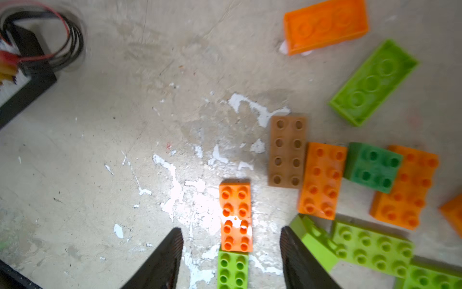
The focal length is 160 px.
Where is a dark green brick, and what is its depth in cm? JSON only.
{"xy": [374, 166], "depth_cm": 13.3}
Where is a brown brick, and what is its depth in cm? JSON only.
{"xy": [287, 152], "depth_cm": 15.2}
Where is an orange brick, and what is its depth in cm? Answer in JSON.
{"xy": [235, 216], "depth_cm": 16.4}
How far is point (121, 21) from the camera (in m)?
0.181
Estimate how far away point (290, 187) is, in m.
0.153
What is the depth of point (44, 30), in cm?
19.6
